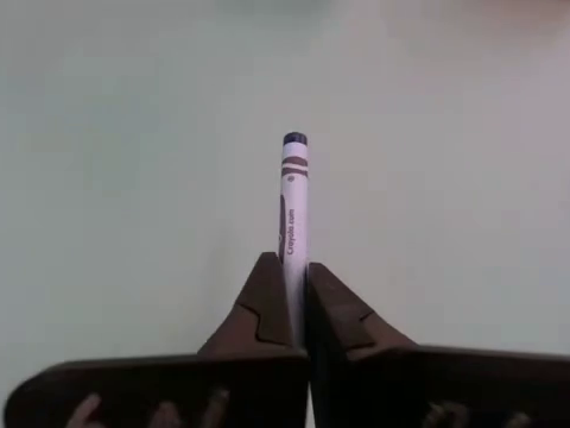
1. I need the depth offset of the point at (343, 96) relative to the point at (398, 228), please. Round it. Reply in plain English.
How much farther the point at (343, 96) is than the point at (398, 228) from the camera: 4 centimeters.
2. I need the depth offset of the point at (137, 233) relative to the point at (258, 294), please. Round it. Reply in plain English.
How much farther the point at (137, 233) is than the point at (258, 294) from the camera: 8 centimeters.
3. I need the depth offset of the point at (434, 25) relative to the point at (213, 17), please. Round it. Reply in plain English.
How much farther the point at (434, 25) is than the point at (213, 17) from the camera: 5 centimeters.
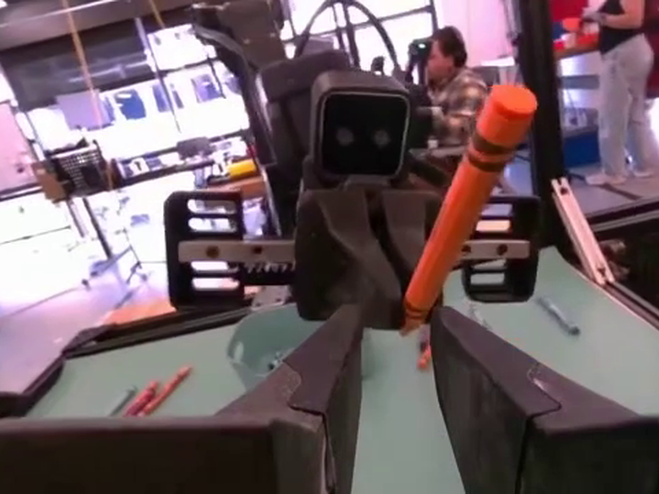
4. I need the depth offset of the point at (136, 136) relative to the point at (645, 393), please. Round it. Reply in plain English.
How much farther the point at (136, 136) is than the point at (645, 393) from the camera: 316 centimeters.
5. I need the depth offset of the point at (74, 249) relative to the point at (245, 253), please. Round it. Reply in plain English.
How much farther the point at (74, 249) is than the point at (245, 253) from the camera: 353 centimeters.
